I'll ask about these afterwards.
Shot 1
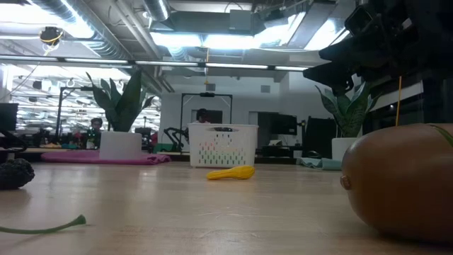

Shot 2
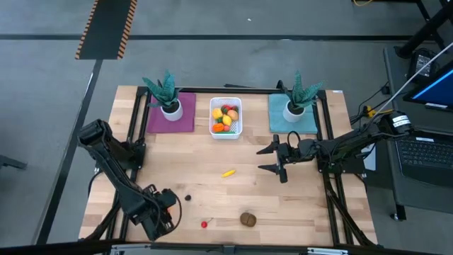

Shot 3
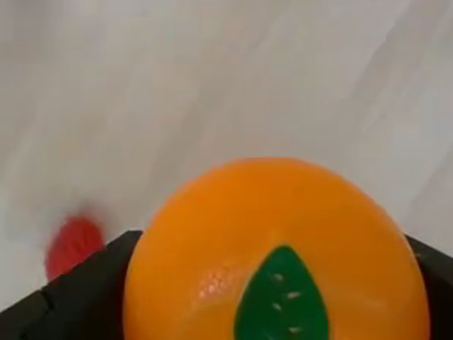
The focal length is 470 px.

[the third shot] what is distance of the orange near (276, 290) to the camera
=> Around 7.0 centimetres.
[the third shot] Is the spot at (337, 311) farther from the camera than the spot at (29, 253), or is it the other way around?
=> The spot at (29, 253).
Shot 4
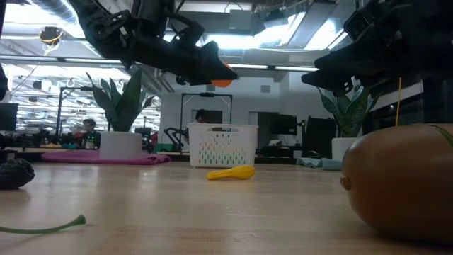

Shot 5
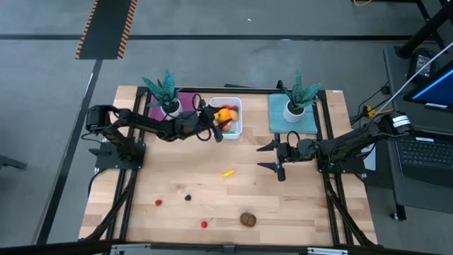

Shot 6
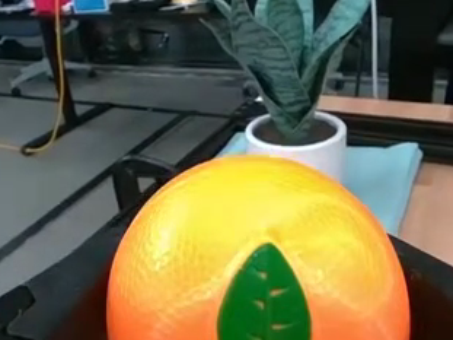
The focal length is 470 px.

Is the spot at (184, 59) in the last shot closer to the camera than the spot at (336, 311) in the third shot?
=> No.
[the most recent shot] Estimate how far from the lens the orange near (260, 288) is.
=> Around 7.0 centimetres.
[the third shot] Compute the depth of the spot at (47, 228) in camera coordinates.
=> Around 16.5 centimetres.
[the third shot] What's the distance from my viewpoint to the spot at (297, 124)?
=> Around 16.9 centimetres.
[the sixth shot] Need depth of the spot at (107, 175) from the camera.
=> Around 229.9 centimetres.
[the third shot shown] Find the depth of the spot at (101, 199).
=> Around 16.5 centimetres.
